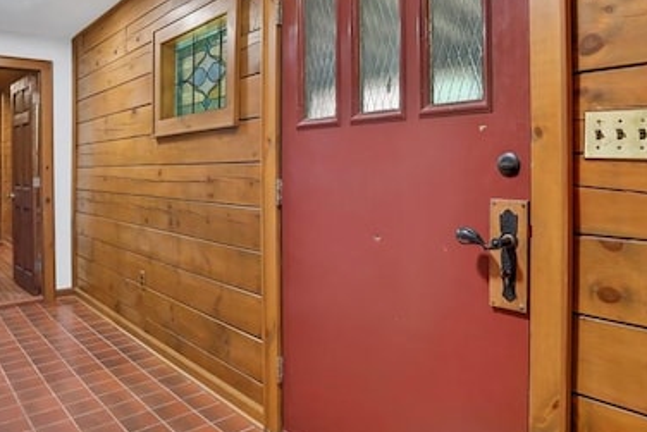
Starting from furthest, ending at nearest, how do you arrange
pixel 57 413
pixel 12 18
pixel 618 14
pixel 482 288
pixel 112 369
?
pixel 12 18 → pixel 112 369 → pixel 57 413 → pixel 482 288 → pixel 618 14

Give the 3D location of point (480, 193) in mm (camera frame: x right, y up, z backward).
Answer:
(438, 67, -1367)

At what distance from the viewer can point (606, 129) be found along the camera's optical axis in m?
1.12

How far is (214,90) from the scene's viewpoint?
2.51 metres

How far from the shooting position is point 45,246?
4.28 meters

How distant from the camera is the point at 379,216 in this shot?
166 cm

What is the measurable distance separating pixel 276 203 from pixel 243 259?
39 centimetres

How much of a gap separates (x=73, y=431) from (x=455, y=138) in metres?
2.05

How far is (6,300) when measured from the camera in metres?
4.30

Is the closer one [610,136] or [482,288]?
[610,136]

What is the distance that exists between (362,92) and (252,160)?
72cm

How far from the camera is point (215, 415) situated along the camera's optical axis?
2.38 metres

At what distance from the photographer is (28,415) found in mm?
2366

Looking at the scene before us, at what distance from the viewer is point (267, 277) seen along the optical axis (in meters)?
2.13

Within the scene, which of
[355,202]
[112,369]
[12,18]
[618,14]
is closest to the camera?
[618,14]

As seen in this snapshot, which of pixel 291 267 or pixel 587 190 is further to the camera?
pixel 291 267

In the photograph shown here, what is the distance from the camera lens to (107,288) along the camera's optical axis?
12.6 ft

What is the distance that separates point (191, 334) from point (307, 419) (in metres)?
1.00

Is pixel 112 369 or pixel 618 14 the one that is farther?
pixel 112 369

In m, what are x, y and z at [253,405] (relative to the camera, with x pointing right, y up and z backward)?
(-0.32, -0.85, -2.32)

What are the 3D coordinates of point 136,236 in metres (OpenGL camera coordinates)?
(-1.25, -0.13, -3.32)

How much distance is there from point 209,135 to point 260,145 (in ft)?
1.63

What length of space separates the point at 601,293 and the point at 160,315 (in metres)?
2.57
